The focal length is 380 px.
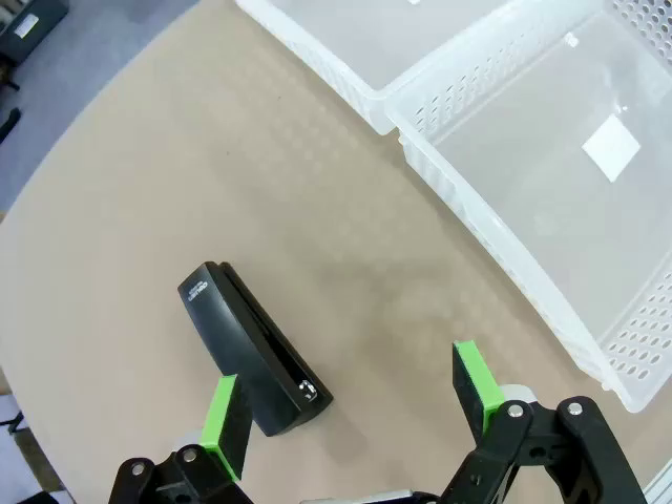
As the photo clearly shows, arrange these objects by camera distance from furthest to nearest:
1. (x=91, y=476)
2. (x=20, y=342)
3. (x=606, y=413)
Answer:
(x=20, y=342) > (x=91, y=476) > (x=606, y=413)

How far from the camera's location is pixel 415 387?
0.23 m

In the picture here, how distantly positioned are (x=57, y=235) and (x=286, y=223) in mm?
230

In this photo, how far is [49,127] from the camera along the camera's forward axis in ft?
4.70

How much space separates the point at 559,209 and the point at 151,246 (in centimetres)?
29.9

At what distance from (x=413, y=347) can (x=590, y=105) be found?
22.8cm

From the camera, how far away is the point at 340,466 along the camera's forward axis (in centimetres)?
23.4

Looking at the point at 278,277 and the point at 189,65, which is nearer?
the point at 278,277

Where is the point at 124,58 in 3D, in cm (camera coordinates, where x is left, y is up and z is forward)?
(97.6, 91.6, 138.7)

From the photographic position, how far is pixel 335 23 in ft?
0.88

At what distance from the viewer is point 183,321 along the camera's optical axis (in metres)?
0.26

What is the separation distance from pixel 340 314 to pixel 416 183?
100 mm

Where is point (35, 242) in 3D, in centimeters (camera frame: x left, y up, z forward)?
(30.0, 1.6, 29.4)

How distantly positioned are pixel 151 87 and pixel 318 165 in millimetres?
180

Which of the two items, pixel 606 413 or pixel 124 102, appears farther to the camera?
pixel 124 102

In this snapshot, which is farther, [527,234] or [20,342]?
[20,342]

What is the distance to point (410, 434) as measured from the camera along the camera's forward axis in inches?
9.07

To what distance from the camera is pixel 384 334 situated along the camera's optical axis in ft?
0.79

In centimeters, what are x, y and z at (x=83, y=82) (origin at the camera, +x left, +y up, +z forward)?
(123.3, 85.3, 141.9)

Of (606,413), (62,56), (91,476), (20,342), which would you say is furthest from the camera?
(62,56)

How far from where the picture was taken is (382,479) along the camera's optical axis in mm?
229

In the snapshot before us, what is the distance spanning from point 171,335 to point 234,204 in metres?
0.11

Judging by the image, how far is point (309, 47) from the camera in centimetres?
19.3
